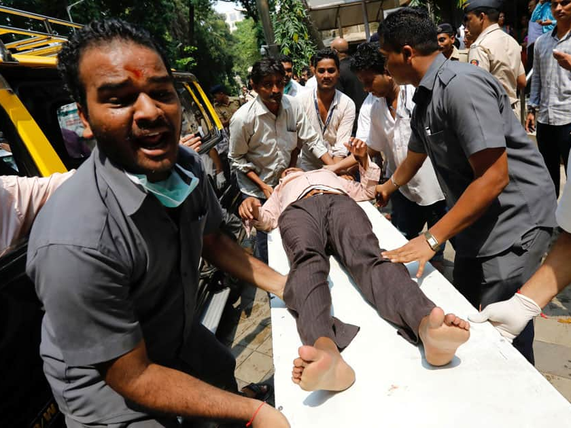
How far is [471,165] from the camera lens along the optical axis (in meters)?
1.58

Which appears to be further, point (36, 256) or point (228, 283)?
point (228, 283)

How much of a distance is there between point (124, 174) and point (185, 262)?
1.30 feet

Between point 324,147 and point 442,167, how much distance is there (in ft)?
5.44

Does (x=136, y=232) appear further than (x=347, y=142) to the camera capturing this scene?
No

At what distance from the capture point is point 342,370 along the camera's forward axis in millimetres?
1387

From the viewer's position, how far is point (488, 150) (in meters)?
1.49

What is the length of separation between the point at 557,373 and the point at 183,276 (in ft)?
7.24

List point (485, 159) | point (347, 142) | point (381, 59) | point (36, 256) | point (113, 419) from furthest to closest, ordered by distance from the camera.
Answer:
1. point (347, 142)
2. point (381, 59)
3. point (485, 159)
4. point (113, 419)
5. point (36, 256)

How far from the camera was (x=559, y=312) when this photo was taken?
259cm

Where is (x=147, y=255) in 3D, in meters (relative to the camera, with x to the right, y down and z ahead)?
(-0.45, 0.14, 1.20)

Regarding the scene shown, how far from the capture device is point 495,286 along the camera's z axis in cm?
173

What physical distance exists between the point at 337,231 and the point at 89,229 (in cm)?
157

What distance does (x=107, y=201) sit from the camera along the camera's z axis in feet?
3.71

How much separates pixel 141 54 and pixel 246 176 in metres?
2.15

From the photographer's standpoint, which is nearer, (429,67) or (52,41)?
(429,67)

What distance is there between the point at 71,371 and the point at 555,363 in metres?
2.55

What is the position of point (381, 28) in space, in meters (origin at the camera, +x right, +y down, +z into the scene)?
(0.48, -0.92, 1.82)

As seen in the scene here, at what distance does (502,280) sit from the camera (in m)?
1.70

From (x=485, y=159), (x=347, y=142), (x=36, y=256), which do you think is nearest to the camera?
(x=36, y=256)

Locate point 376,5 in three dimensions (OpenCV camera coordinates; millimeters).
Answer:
(2848, -6480, 11340)

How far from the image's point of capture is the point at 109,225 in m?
1.10

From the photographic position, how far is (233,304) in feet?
10.9
